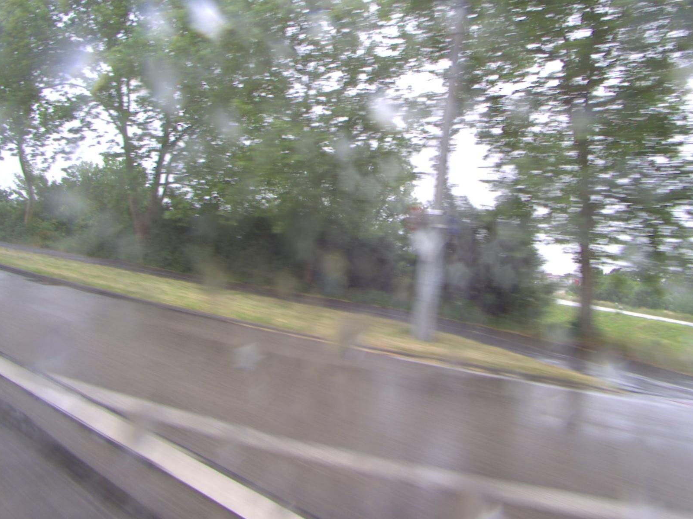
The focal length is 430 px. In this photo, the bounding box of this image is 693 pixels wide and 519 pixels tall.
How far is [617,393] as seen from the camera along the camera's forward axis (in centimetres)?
799

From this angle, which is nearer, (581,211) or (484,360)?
(484,360)

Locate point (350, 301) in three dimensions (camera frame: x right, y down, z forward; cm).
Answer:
(19, 170, 1785)

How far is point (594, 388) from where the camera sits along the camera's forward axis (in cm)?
819

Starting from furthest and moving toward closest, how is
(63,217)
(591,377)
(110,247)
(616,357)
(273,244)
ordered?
(63,217)
(110,247)
(273,244)
(616,357)
(591,377)

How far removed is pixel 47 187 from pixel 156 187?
16442 millimetres

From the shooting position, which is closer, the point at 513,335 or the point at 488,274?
the point at 513,335

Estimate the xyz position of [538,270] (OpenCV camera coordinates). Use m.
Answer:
(8.30, 0.46, 17.94)

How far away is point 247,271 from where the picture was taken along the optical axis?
21.0 metres

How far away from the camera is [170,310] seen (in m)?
10.7

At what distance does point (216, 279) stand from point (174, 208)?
4.88 meters

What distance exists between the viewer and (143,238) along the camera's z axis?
24.8m

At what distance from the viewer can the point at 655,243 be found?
523 inches

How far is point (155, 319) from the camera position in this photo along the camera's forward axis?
29.9 ft

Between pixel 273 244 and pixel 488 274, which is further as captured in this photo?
pixel 273 244

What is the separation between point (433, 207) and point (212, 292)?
28.2 ft

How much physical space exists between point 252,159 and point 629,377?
42.6 ft

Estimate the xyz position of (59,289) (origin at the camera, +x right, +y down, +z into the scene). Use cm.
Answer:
(-791, 80, 1234)

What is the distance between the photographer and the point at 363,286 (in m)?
20.6

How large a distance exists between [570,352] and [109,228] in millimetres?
25827

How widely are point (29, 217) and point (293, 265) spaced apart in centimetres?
2231

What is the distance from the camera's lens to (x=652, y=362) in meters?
11.6

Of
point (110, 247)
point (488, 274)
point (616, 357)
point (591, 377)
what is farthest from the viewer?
point (110, 247)
